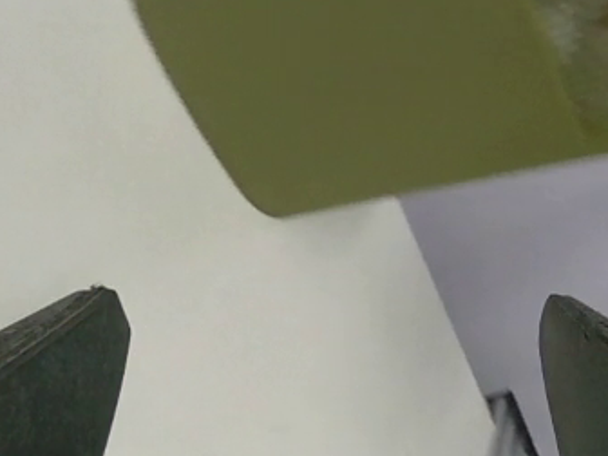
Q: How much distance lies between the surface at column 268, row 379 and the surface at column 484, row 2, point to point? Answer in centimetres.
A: ~23.7 cm.
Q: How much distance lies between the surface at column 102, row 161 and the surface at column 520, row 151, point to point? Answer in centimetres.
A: ~20.5 cm.
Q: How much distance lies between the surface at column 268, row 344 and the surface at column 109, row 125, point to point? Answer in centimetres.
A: ~15.6 cm.
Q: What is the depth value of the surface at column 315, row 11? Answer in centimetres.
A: ~38.6 cm.
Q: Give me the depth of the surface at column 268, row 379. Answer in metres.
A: ~0.452 m.
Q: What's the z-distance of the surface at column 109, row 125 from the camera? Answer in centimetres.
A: ~38.8 cm.
